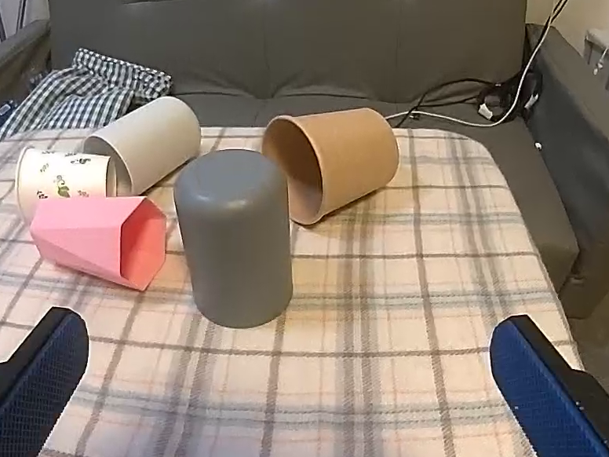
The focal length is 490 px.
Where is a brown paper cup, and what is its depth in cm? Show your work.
Position in the image: (330, 162)
Edges: (315, 114), (354, 202)
Span in the image = sqrt((354 - 315)^2 + (202 - 114)^2) = 96 px
Real span ≈ 7.6 cm
Depth = focal length * real span / span in the image = 490 * 7.6 / 96 = 38.8 cm
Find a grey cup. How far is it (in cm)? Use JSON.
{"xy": [236, 236], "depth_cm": 27.2}
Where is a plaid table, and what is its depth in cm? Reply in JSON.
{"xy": [370, 353], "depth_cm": 28.9}
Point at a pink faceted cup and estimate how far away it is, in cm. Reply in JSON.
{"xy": [103, 239], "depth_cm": 30.9}
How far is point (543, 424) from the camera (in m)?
0.076
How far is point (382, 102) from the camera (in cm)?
103.3
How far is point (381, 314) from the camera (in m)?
0.316
